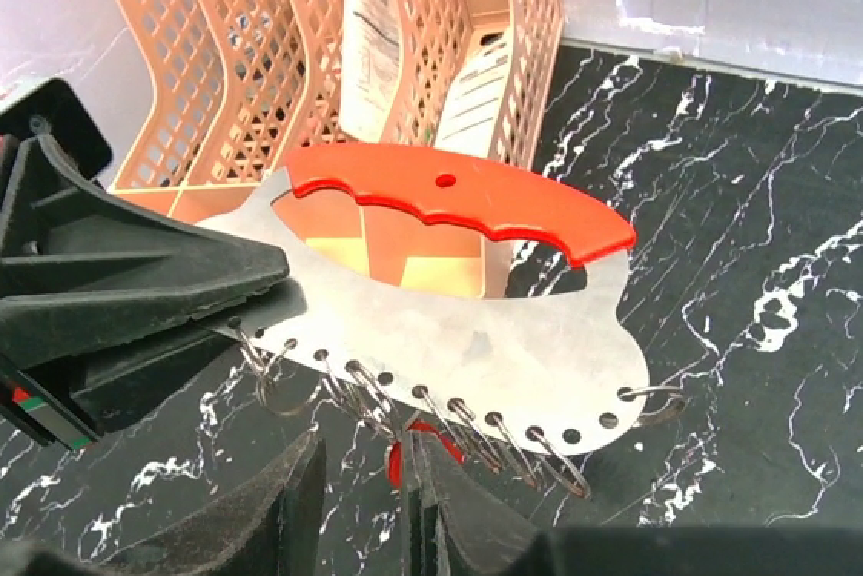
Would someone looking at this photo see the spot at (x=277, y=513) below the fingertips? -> yes
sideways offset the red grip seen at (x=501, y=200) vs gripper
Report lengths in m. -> right: 0.041 meters
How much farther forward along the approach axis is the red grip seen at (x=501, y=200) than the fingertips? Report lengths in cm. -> around 6.9 centimeters
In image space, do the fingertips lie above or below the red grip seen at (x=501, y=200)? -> below
